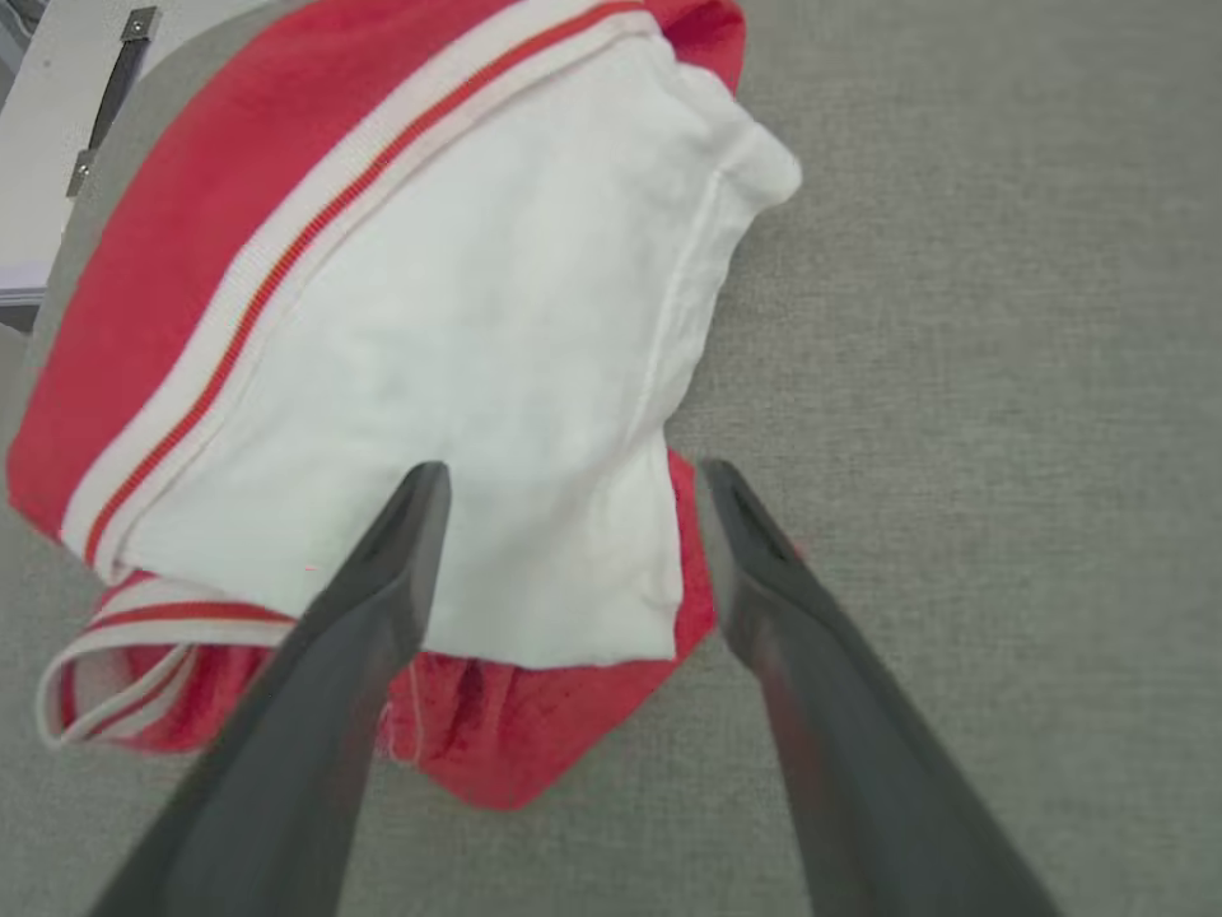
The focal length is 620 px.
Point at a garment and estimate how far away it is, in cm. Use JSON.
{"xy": [444, 199], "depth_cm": 11.6}
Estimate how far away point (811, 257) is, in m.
0.17
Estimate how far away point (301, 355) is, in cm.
11.3
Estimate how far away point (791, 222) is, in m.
0.17
